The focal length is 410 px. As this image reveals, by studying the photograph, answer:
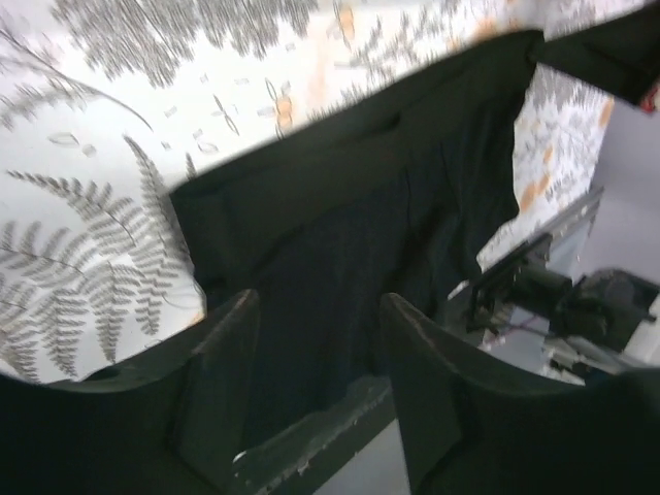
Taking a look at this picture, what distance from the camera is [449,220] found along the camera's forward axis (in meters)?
0.335

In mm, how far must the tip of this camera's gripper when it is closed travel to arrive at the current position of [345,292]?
152

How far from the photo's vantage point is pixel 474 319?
0.487 meters

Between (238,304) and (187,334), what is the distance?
2.7 centimetres

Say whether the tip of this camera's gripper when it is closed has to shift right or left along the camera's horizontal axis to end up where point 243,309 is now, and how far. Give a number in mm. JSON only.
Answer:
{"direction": "left", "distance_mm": 22}

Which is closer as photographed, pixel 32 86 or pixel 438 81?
pixel 32 86

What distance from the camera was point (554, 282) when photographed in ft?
1.586

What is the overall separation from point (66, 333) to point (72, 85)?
0.346ft

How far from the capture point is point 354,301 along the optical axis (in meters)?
0.310

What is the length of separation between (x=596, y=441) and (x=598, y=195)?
777mm

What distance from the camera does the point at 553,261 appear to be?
2.075 ft

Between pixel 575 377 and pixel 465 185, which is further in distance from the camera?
pixel 575 377

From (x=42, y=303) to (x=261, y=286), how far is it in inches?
4.37

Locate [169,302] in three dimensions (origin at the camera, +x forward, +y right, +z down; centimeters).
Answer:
(20.9, -7.9, 2.7)

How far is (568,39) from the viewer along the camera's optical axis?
0.975 ft

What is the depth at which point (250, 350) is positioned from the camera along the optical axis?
13.0 cm

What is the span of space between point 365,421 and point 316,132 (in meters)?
0.294

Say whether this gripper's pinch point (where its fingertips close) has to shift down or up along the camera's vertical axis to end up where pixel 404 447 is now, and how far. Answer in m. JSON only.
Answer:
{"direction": "down", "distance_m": 0.031}

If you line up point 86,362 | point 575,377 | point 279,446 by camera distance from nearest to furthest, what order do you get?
1. point 86,362
2. point 279,446
3. point 575,377

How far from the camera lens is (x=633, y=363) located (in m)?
0.414

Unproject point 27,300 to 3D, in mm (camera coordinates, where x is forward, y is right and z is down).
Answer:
(164, -121, 20)

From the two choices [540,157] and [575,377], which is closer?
[540,157]

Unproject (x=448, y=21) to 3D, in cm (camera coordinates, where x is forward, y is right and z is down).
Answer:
(27.4, 8.6, -15.7)

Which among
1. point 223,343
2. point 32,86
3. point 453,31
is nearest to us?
point 223,343

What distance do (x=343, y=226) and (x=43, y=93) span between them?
17.9 cm

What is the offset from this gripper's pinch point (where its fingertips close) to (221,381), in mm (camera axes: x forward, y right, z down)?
(-56, -22, 12)

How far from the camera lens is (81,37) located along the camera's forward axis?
0.478 feet
